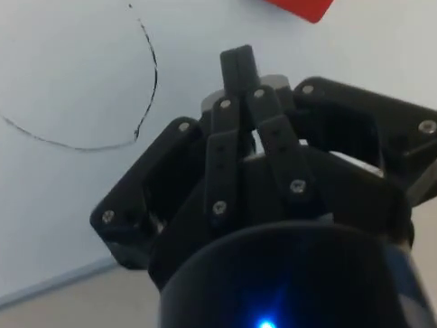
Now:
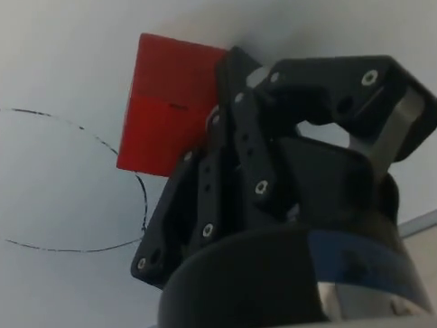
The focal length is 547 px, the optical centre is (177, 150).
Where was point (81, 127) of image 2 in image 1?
[130, 5]
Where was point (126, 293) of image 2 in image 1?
[90, 208]
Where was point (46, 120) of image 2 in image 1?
out of view
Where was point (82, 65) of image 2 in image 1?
out of view
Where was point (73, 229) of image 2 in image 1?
[73, 119]
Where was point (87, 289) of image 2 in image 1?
[54, 197]
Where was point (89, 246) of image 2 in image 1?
[80, 142]
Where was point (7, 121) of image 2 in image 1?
out of view
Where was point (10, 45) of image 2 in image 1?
out of view
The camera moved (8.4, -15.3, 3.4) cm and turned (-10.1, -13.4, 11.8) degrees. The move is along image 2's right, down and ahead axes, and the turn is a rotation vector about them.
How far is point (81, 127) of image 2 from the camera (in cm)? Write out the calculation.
In image 1: (130, 5)
Lens distortion: small
Without the rotation = (130, 5) rotated by (10.1, 13.4, -11.8) degrees = (218, -104)
Parallax in y = -104 - 127 = -231 px
Pixels from centre = -104 - 150 = -254 px
Depth = (focal length × move down - pixels from centre × move ahead) / parallax = (547 × (-15.3) - (-254) × 3.4) / (-231) = (-8369.1 - (-863.6)) / (-231) = -7505.5 / (-231) = 32.5 cm
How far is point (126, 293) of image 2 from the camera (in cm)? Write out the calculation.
In image 1: (90, 208)
Lens distortion: small
Without the rotation = (90, 208) rotated by (10.1, 13.4, -11.8) degrees = (222, 115)
Parallax in y = 115 - 293 = -178 px
Pixels from centre = 115 - 150 = -35 px
Depth = (focal length × move down - pixels from centre × move ahead) / parallax = (547 × (-15.3) - (-35) × 3.4) / (-178) = (-8369.1 - (-119)) / (-178) = -8250.1 / (-178) = 46.3 cm
